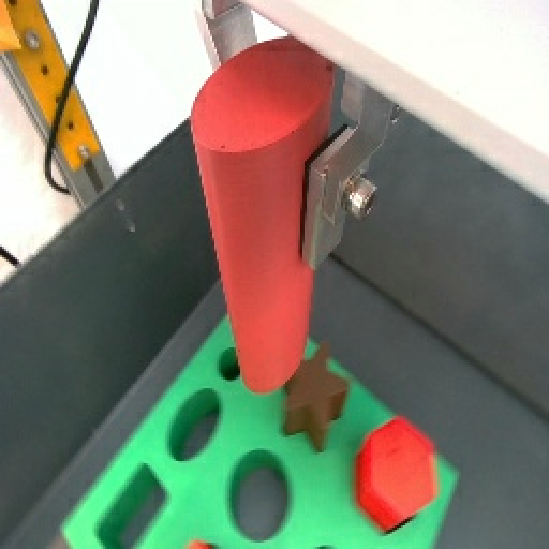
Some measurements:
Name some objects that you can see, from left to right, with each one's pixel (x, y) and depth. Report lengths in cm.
1. green shape sorting board: [196, 505], 27.0 cm
2. brown star block: [316, 395], 25.6 cm
3. red hexagonal block: [395, 466], 23.1 cm

